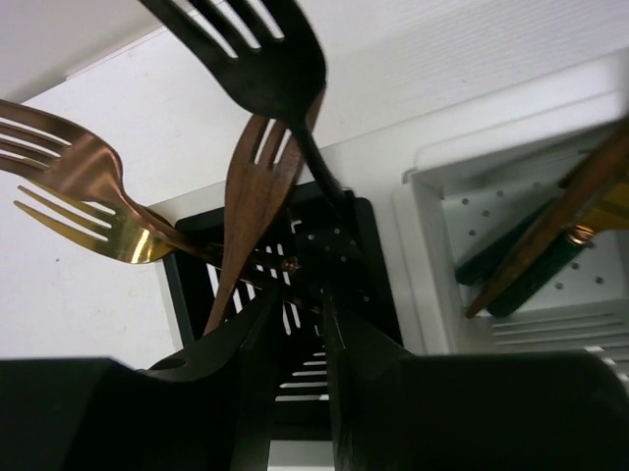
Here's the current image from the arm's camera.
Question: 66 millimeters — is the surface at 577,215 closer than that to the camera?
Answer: Nope.

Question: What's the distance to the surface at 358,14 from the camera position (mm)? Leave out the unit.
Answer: 244

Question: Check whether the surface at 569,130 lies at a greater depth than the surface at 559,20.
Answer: Nope.

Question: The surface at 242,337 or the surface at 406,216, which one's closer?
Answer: surface at 242,337

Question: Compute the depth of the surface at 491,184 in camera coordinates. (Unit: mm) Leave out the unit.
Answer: 199

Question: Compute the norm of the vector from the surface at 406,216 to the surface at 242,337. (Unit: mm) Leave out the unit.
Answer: 58

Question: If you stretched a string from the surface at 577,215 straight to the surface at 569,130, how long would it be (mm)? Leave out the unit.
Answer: 34

